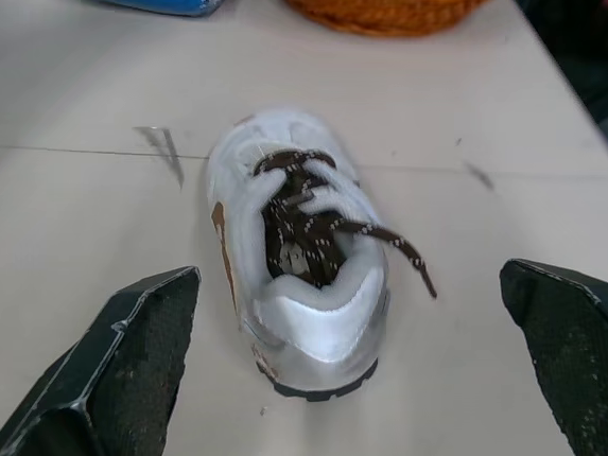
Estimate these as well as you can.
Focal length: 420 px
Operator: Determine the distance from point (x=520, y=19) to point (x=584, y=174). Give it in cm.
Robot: ~23.1 cm
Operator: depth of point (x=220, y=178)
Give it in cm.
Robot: About 20.0 cm from the camera.
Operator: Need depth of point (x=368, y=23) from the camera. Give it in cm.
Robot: Close to 33.8 cm.
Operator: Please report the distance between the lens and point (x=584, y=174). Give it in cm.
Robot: Depth: 24.3 cm.
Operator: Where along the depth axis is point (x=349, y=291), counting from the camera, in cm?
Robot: I'd estimate 13.5 cm.
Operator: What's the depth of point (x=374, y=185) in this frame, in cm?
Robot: Approximately 23.5 cm.
